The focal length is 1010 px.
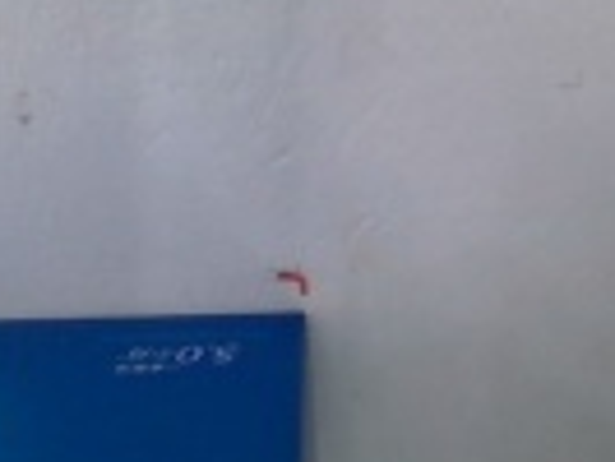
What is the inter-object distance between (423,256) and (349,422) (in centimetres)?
6.2

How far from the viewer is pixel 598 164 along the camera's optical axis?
0.989ft

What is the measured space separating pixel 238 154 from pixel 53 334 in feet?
0.256

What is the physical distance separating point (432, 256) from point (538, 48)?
0.233 feet

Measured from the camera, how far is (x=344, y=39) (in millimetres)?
289

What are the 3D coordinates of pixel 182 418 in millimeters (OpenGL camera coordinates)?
(-31, -47, -257)

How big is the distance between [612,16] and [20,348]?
19.8cm

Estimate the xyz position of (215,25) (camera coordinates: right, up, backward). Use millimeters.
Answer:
(-26, 59, -288)

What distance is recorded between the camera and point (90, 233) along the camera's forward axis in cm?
30.8

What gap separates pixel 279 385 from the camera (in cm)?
27.3

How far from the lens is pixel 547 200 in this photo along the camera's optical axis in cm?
30.5

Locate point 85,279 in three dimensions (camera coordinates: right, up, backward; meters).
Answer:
(-0.068, -0.015, -0.313)

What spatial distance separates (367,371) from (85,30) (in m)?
0.137

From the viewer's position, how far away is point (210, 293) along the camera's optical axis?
12.40 inches

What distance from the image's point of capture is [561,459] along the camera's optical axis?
1.100 feet

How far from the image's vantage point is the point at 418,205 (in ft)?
1.003

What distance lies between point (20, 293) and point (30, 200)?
30 mm

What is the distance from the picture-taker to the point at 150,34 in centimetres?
28.9
